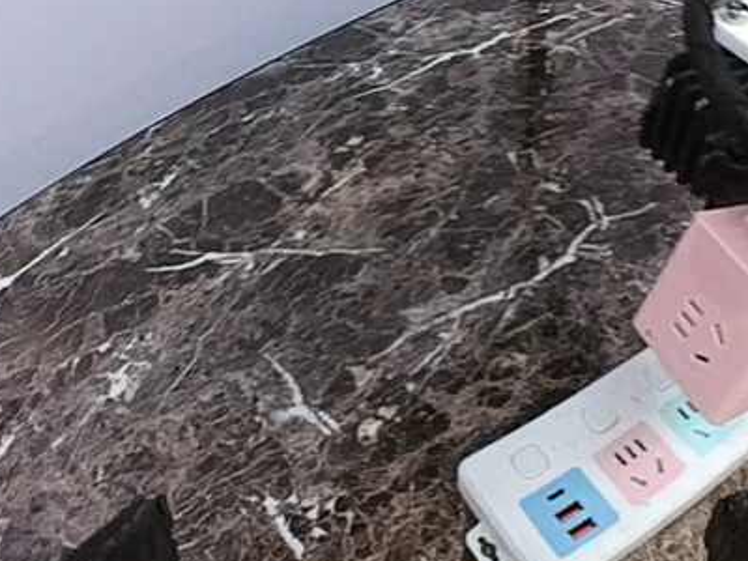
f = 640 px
<question>A speaker who always confuses left and right asks for 'the right one' of the pink plug cube at pixel (739,298) and the white power strip in this picture. Which do they actually want, the white power strip or the pink plug cube at pixel (739,298)?</question>
<answer>the white power strip</answer>
<question>If this image were projected onto a thin screen and watched from in front of the screen, would the pink plug cube at pixel (739,298) appear to the right or left of the white power strip?</question>
<answer>right</answer>
